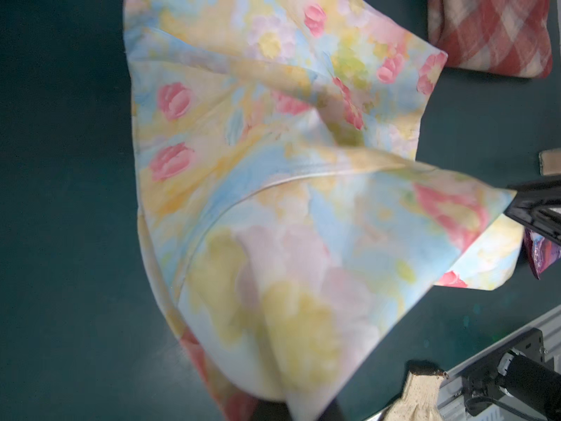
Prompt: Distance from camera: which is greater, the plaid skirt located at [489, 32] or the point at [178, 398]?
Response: The plaid skirt located at [489, 32]

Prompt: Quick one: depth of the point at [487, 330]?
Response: 37cm

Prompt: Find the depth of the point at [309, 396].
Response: 6cm

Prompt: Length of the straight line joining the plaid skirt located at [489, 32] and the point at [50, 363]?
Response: 60cm

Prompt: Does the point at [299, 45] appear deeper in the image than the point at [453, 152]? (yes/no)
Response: No

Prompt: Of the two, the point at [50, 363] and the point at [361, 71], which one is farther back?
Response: The point at [361, 71]

